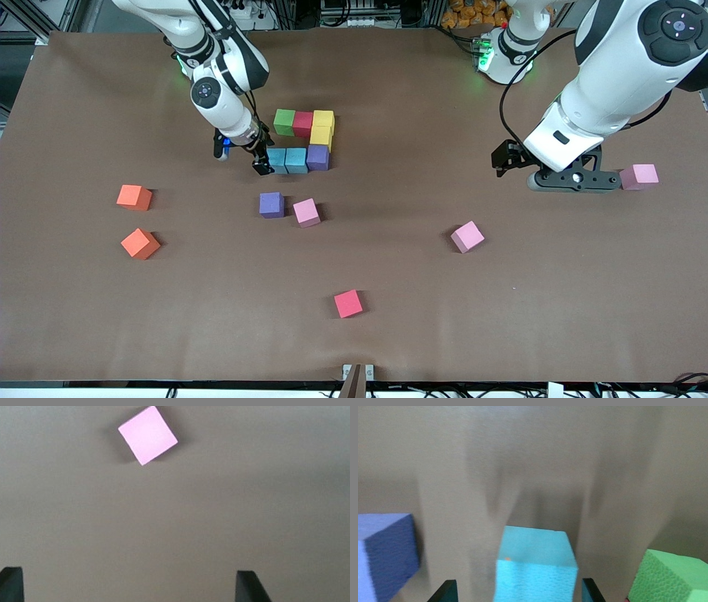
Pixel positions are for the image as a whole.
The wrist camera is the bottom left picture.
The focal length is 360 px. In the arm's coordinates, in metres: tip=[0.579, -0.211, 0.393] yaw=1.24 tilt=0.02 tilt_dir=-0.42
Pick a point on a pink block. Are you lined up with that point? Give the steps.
Pink block: pixel (148, 434)
Where the gripper would land: (146, 465)
Error right in the image ≈ 0.004 m
Error up in the image ≈ 0.052 m
Image right, in the arm's axes = (cos(yaw), sin(yaw)) = (cos(1.24), sin(1.24)) = (0.325, 0.946)
Image up, in the arm's axes = (-sin(yaw), cos(yaw)) = (-0.946, 0.325)
Move = error right × image right + error up × image up = 0.004 × (0.325, 0.946) + 0.052 × (-0.946, 0.325) = (-0.048, 0.021) m
New position = tip + move = (0.579, -0.211) + (-0.048, 0.021) = (0.531, -0.190) m
Distance to move = √((-0.048)² + 0.021²) = 0.052 m
Lined up (within 0.02 m)? 0.052 ≥ 0.02, so no
